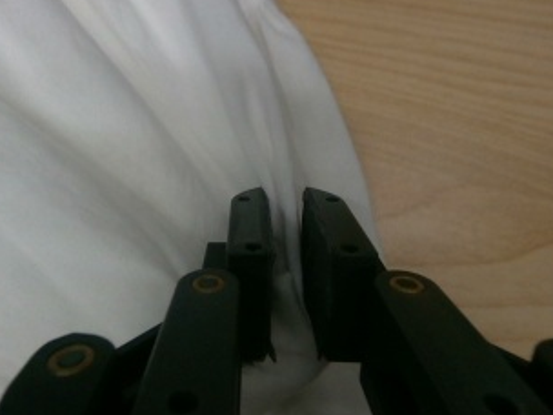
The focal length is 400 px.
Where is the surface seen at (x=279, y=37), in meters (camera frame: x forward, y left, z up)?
(0.137, -0.001, 0.059)

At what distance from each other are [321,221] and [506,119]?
0.092 m

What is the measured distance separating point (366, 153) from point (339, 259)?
2.38 inches

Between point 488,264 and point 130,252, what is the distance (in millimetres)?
105

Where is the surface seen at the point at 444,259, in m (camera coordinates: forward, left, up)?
(0.124, -0.051, -0.016)

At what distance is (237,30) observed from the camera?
129 millimetres

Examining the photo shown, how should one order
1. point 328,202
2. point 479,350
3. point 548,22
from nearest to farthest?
point 479,350 < point 328,202 < point 548,22

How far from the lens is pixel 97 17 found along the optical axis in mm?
130

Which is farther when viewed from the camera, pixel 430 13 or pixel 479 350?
pixel 430 13

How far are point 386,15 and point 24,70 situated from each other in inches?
4.98

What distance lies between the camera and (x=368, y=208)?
0.122 meters

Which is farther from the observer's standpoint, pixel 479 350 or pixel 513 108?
pixel 513 108

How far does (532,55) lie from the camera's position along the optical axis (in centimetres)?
14.7

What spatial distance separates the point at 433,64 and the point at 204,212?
9.6 cm

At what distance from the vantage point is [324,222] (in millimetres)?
85

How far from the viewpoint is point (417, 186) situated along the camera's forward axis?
0.128m

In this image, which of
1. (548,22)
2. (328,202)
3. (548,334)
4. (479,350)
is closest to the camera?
(479,350)

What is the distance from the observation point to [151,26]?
0.425ft

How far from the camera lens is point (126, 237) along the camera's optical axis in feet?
0.334

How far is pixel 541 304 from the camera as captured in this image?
123mm

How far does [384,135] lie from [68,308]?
4.21 inches

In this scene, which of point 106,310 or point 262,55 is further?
point 262,55

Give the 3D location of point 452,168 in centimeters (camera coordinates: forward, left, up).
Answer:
(13.1, -5.6, 1.3)
